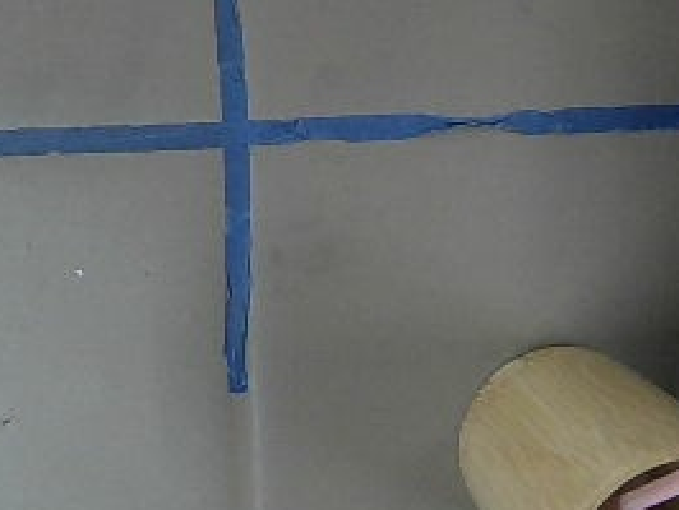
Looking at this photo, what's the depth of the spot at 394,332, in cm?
46.5 cm
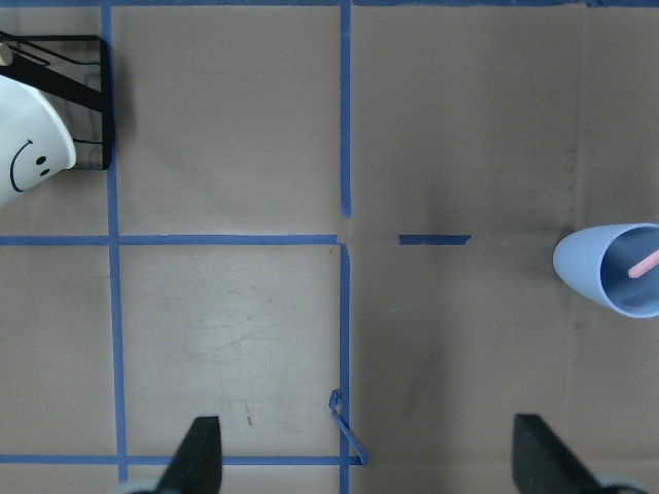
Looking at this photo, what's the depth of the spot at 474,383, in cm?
50.6 cm
